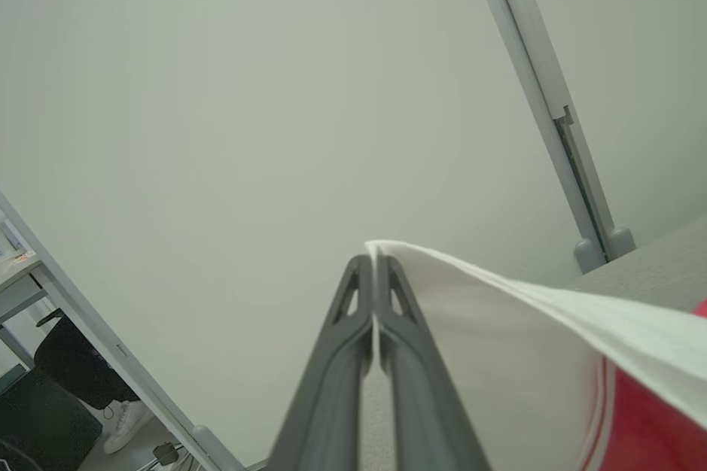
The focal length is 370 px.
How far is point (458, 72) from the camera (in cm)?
62.8
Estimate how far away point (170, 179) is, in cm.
66.8
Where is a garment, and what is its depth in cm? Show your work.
Pixel: (69, 360)
Opposite edges: (46, 336), (108, 405)
Size in pixels = sqrt((108 - 46)^2 + (405 - 336)^2) = 93 px
Real size ≈ 37.6 cm
Distance from the camera = focal length * real size / size in pixels = 370 * 37.6 / 93 = 149.6 cm
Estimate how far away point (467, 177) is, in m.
0.683
